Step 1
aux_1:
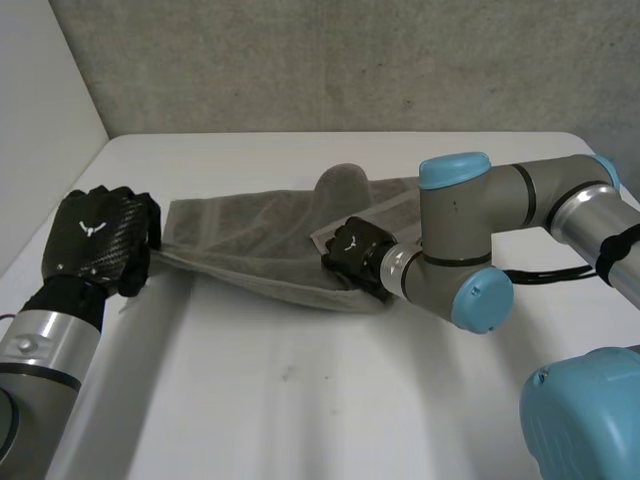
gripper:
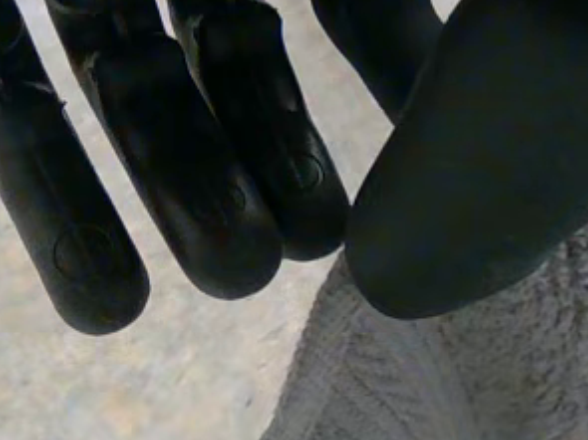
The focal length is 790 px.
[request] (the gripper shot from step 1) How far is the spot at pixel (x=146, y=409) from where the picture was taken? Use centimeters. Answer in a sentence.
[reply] The range from the camera to the spot at pixel (x=146, y=409) is 69.8 cm.
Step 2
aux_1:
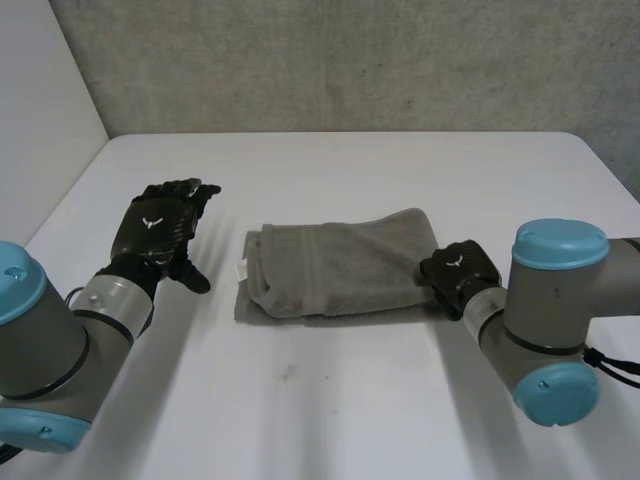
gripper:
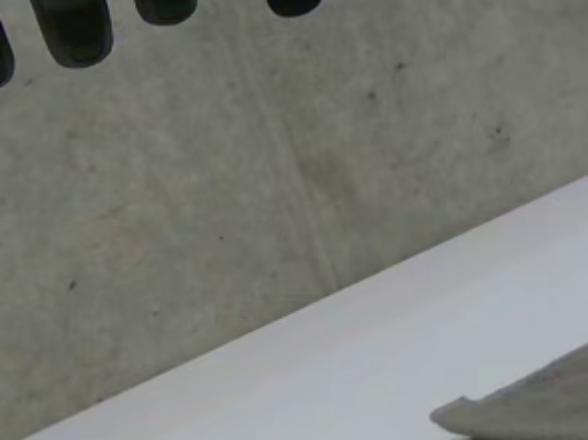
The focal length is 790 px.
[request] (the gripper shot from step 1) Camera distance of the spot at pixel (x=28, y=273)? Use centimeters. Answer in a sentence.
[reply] From where the picture was taken, the spot at pixel (x=28, y=273) is about 69.7 cm away.
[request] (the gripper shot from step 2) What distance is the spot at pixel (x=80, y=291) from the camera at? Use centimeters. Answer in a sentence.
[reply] The distance between the lens and the spot at pixel (x=80, y=291) is 65.2 cm.
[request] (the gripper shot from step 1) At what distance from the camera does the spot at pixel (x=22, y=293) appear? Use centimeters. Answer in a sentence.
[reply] The spot at pixel (x=22, y=293) has a depth from the camera of 69.5 cm.
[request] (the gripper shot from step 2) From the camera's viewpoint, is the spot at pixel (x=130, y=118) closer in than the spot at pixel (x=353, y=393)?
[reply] no
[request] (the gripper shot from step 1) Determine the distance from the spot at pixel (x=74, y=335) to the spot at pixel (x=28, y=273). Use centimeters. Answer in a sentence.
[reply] distance from the spot at pixel (x=74, y=335) to the spot at pixel (x=28, y=273) is roughly 6.7 cm
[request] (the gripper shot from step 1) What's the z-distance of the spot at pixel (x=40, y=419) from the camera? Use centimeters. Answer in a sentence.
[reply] The scene depth at the spot at pixel (x=40, y=419) is 68.3 cm.
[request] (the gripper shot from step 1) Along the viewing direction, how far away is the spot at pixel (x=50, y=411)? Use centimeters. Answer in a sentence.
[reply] From the lens, the spot at pixel (x=50, y=411) is about 68.5 cm away.
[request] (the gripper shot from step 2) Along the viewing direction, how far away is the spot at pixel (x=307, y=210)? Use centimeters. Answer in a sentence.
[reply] Along the camera's viewing axis, the spot at pixel (x=307, y=210) is 71.1 cm out.
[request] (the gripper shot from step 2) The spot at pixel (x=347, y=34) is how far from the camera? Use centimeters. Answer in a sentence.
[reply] From the lens, the spot at pixel (x=347, y=34) is about 72.1 cm away.
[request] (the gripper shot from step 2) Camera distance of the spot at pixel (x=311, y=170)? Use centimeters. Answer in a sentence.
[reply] The camera sees the spot at pixel (x=311, y=170) at a depth of 71.2 cm.
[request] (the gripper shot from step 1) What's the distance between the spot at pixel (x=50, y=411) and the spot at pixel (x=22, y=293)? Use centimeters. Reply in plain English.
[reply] Straight-line distance, the spot at pixel (x=50, y=411) to the spot at pixel (x=22, y=293): 10.7 cm.
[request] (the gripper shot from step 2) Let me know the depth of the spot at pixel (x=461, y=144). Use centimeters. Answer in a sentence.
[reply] The z-distance from the camera to the spot at pixel (x=461, y=144) is 75.6 cm.
